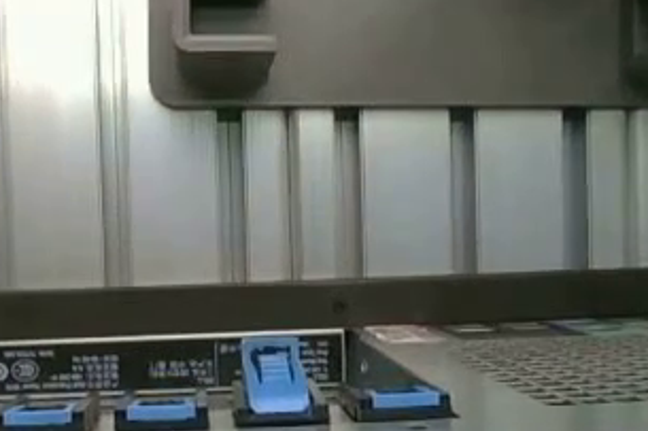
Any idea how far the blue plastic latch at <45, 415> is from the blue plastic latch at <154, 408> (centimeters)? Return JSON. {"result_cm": 1.8}
